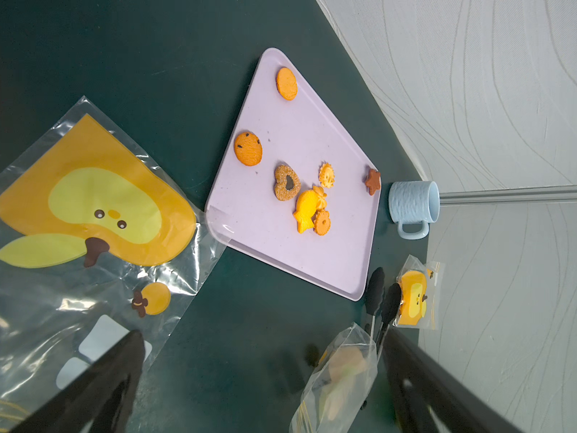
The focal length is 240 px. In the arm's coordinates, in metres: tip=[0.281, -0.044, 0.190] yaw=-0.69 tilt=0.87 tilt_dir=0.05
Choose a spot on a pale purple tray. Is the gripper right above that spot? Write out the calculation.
Pale purple tray: pixel (304, 137)
Where the gripper would land: (140, 277)
Gap right in the image ~ 0.236 m
Gap up in the image ~ 0.176 m
Image right, in the arm's axes = (cos(yaw), sin(yaw)) = (cos(-0.69), sin(-0.69)) = (0.771, -0.637)
Image up, in the arm's axes = (-sin(yaw), cos(yaw)) = (0.637, 0.771)
Move = gap right * image right + gap up * image up = 0.236 * (0.771, -0.637) + 0.176 * (0.637, 0.771) = (0.294, -0.015) m
Goal = tip + move = (0.281, -0.044) + (0.294, -0.015) = (0.575, -0.059) m
Distance to move = sqrt(0.294**2 + (-0.015)**2) = 0.294 m
Lined up (within 0.02 m)? 0.294 >= 0.02, so no
